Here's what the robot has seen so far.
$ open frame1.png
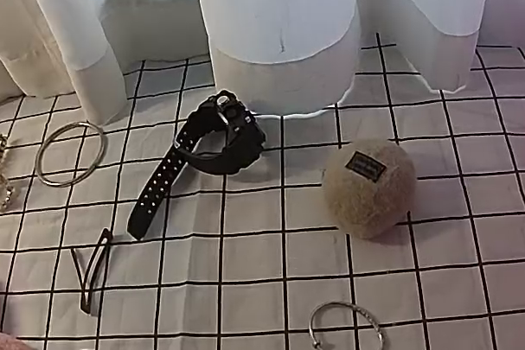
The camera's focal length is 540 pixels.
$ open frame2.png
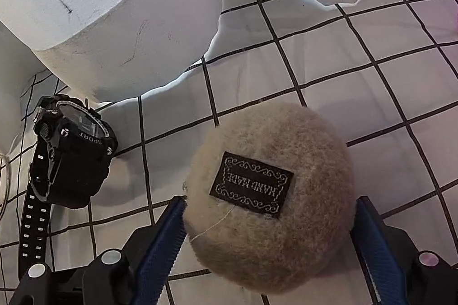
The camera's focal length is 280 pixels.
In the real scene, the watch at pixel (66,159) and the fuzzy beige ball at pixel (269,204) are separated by 10.3 cm, point to point.
